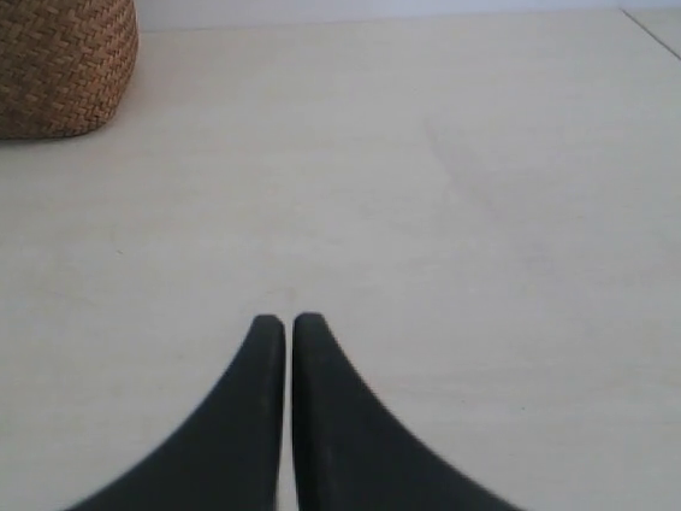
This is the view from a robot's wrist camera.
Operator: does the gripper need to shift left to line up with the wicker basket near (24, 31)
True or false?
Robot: True.
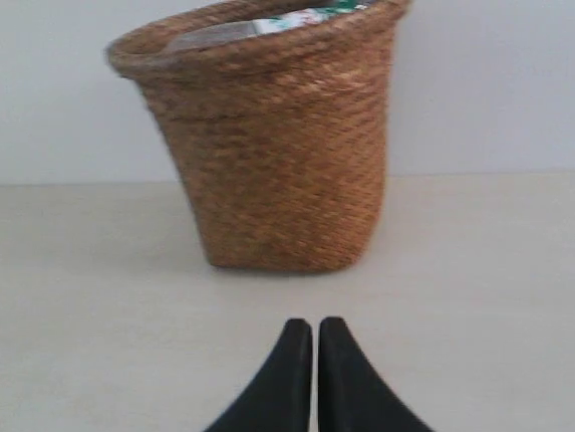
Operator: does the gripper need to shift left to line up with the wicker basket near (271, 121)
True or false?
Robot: True.
